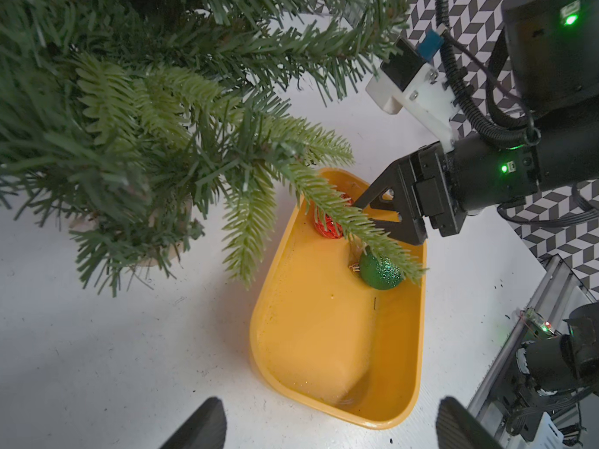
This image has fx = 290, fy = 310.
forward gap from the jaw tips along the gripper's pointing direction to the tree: 1.6 inches
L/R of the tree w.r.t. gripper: left
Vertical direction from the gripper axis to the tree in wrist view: up
